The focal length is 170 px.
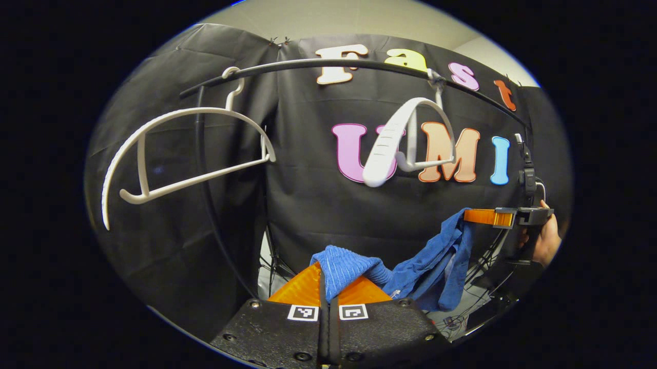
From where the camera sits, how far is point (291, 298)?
75mm

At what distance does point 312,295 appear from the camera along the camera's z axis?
8.0 centimetres

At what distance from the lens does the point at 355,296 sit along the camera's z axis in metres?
0.080

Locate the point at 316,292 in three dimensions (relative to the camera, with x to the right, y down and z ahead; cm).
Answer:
(-0.8, 7.6, 8.4)

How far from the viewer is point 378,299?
0.075 metres

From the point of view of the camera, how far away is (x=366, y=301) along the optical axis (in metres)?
0.074

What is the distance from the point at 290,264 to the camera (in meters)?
0.895

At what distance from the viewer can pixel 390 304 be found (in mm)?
60

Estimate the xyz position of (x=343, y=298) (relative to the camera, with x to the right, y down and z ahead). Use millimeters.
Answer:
(9, 76, 77)

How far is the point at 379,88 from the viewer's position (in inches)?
21.13

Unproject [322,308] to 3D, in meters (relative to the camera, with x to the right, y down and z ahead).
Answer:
(-0.003, 0.076, 0.067)

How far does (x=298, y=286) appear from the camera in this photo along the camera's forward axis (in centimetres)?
9.0
